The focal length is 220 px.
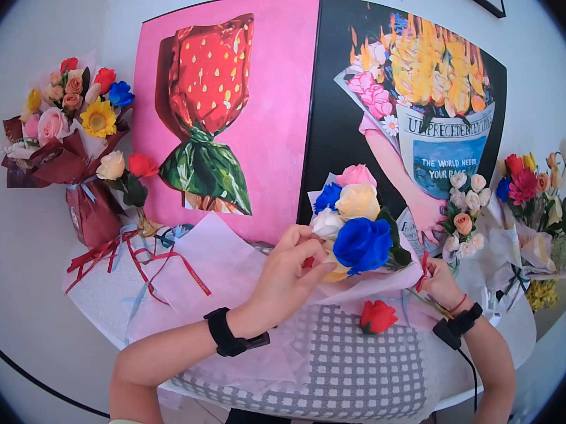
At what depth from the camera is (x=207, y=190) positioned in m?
0.458

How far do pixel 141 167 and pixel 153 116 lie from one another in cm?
12.5

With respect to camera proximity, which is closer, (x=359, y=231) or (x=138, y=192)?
(x=359, y=231)

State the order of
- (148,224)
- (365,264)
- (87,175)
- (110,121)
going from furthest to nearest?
(148,224), (87,175), (110,121), (365,264)

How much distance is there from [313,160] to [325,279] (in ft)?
0.843

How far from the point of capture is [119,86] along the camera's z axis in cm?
29.0

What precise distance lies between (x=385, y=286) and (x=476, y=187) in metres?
0.290

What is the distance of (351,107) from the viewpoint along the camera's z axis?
0.356m

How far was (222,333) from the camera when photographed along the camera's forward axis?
7.55 inches

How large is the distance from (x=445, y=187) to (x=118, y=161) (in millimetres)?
697

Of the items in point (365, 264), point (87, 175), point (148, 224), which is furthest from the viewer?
point (148, 224)

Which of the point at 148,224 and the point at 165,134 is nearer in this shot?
the point at 165,134

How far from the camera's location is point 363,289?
24.1cm

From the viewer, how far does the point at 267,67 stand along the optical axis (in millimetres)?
336

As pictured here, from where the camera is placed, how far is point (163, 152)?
1.435 feet

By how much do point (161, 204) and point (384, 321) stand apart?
0.556 metres

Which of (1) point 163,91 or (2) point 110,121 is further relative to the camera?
(1) point 163,91

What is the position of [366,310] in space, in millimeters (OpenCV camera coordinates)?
(143, 167, 323)

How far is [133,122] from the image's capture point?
41.3 centimetres

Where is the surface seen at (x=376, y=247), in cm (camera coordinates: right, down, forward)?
(9.9, 3.8, 21.3)

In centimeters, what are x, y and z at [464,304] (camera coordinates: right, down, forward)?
(29.6, 15.2, 23.5)

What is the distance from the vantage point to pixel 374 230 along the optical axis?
0.693 feet

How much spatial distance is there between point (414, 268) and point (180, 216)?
516 mm
